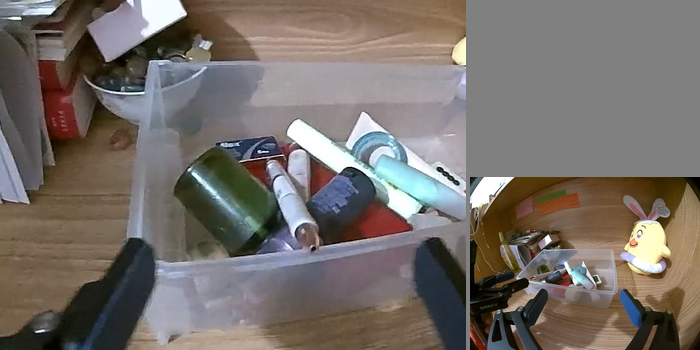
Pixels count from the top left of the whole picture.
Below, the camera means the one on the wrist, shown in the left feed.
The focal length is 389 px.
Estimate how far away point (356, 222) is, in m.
0.224
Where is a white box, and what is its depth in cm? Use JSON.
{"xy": [137, 17], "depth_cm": 26.4}
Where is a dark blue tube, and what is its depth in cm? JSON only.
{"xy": [340, 203], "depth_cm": 19.8}
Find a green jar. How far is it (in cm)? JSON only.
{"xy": [226, 200], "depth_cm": 20.5}
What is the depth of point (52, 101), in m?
0.254
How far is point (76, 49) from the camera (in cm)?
26.5
